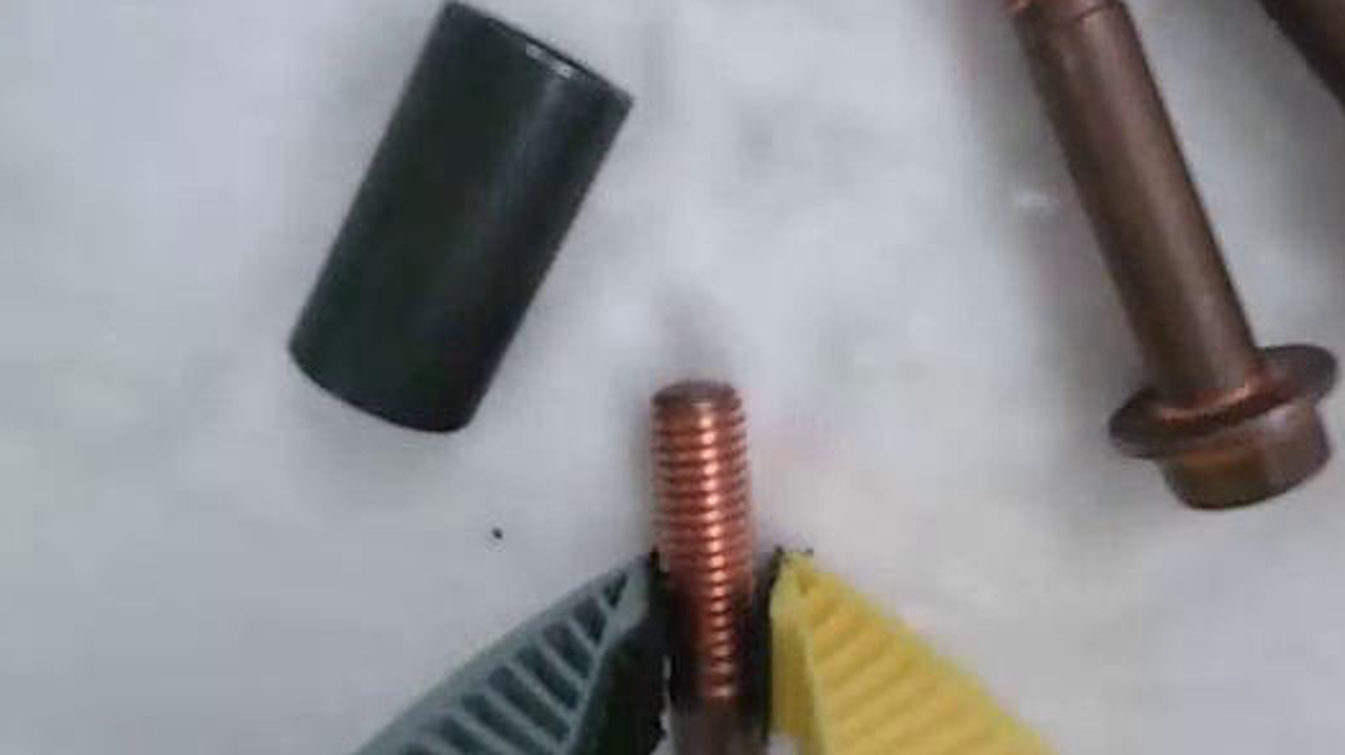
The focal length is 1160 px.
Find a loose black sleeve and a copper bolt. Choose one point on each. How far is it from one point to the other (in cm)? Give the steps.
Loose black sleeve: pixel (455, 216), depth ≈ 10.0 cm
Copper bolt: pixel (702, 478), depth ≈ 11.4 cm
Gap across the image ≈ 3.2 cm
Depth gap = 11.4 - 10.0 = 1.4 cm
Distance = √(gap across the image² + depth gap²) = √(3.2² + 1.4²) = 3.5 cm
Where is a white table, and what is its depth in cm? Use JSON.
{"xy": [119, 622], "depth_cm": 12.5}
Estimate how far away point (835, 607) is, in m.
0.11
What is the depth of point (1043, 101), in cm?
10.9
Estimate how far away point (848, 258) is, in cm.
11.6
